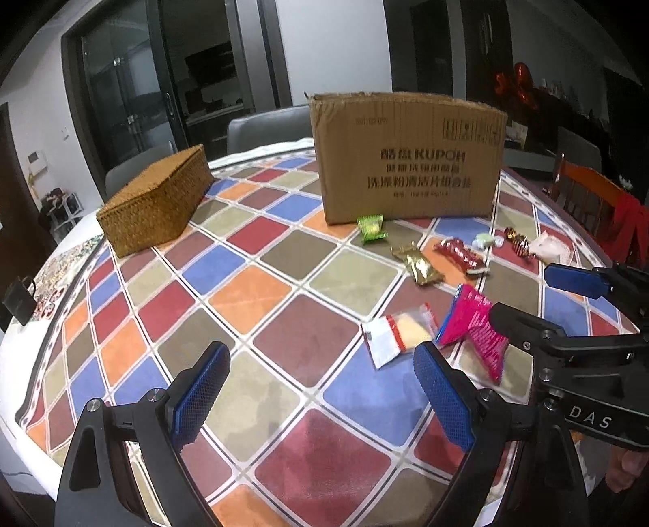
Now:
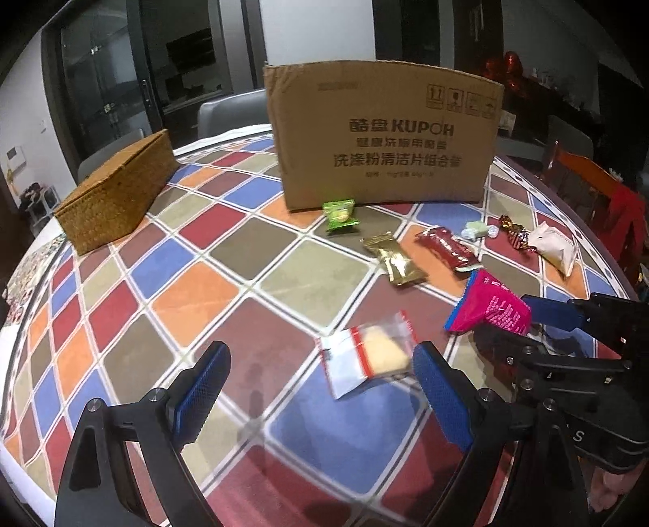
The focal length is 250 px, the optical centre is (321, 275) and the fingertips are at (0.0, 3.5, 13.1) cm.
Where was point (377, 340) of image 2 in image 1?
[407, 323]
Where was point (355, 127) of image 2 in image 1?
[385, 155]
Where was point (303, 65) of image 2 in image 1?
[343, 101]
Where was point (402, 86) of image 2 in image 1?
[422, 120]
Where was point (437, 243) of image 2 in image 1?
[451, 252]
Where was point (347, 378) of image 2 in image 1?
[385, 352]
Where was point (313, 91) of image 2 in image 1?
[351, 124]
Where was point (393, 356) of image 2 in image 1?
[420, 335]
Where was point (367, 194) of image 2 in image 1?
[394, 211]
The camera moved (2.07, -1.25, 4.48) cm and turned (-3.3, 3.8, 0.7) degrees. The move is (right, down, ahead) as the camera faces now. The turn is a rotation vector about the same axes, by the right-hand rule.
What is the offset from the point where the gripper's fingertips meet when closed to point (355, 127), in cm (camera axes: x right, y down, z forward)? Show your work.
Match in image 1: (385, 155)
Lens distortion: too large to triangulate
Estimated depth ~ 18.7 cm
Right of the camera ~ 2.9 cm
Down from the camera ~ -12.8 cm
From the fingertips = (right, down, depth) - fingertips = (2.9, -12.8, 18.7) - (0.0, 3.5, 13.1) = (2.9, -16.3, 5.6) cm
Between the fingers? no
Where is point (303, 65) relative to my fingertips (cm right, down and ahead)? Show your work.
Match in image 1: (343, 101)
Lens distortion: too large to triangulate
Estimated depth ~ 14.3 cm
Right of the camera ~ -1.4 cm
Down from the camera ~ -16.5 cm
From the fingertips = (right, down, depth) - fingertips = (-1.4, -16.5, 14.3) - (0.0, 3.5, 13.1) = (-1.4, -20.0, 1.2) cm
Between the fingers? no
